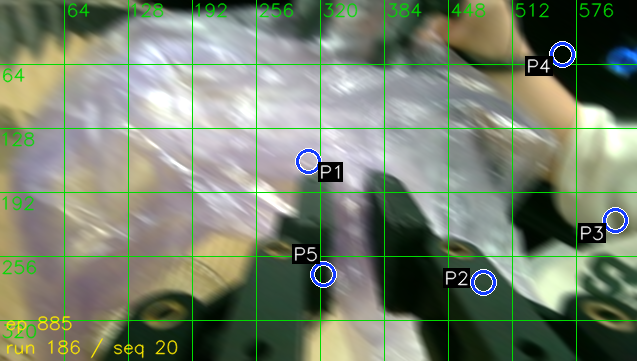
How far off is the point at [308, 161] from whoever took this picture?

about 15 centimetres

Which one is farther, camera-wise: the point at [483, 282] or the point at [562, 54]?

the point at [562, 54]

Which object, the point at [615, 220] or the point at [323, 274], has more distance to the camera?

the point at [615, 220]

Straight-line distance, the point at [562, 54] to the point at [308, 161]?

about 114 centimetres

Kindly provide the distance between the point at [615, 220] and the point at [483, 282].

about 43 centimetres

